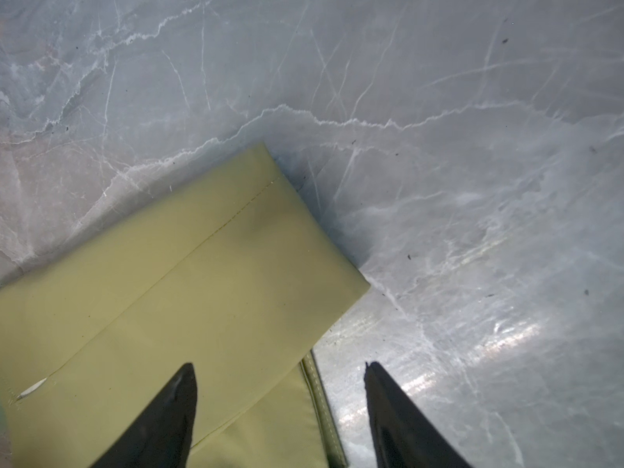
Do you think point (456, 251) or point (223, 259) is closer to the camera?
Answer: Point (456, 251)
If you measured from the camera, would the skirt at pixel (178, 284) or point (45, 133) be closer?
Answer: The skirt at pixel (178, 284)
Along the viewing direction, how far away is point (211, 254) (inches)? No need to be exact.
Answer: 7 inches
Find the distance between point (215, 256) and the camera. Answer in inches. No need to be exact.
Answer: 7 inches
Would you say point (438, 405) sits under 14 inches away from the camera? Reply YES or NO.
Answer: YES
